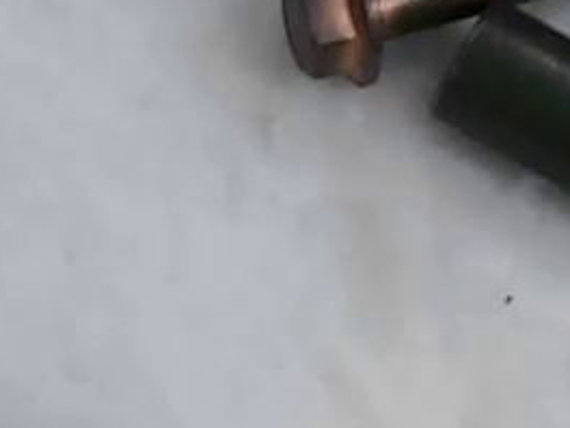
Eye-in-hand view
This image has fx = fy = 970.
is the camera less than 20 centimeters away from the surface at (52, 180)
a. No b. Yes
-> b.
